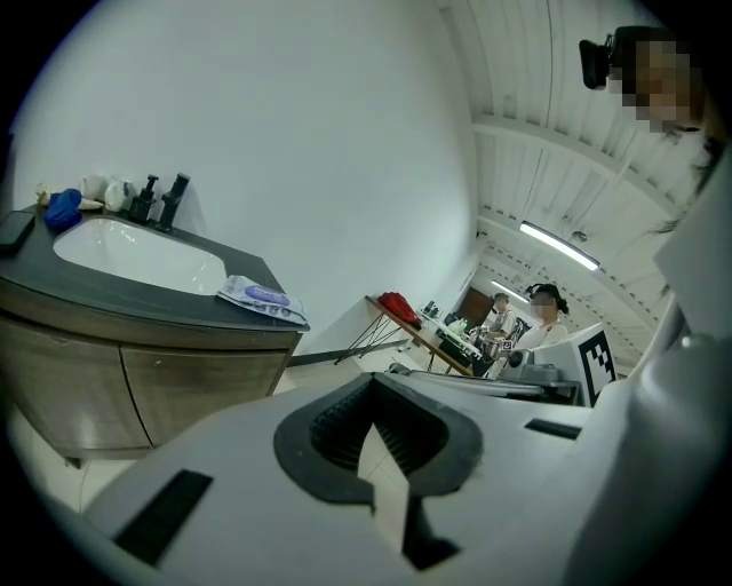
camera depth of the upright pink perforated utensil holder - upright pink perforated utensil holder not found
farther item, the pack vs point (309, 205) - point (309, 205)
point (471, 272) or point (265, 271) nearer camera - point (265, 271)
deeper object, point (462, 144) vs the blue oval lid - no blue oval lid in this image
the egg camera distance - no egg in this image
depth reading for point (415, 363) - 8.6 feet
